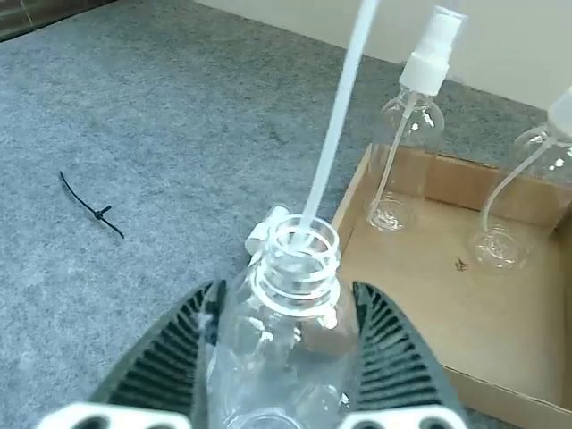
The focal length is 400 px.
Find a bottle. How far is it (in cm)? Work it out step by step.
Position in the image: (284, 357)
Endpoints: (219, 322), (357, 322)
Apparent size = 357 − 219 = 138 px
True size ≈ 3.7 cm
Depth = focal length × true size ÷ apparent size = 400 × 3.7 ÷ 138 = 10.7 cm
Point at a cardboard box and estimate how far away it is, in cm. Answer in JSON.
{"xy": [497, 330], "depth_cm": 24.3}
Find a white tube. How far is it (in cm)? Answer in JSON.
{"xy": [412, 100], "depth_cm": 22.8}
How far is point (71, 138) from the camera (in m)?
0.39
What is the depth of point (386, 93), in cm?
42.7
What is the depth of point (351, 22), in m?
0.48
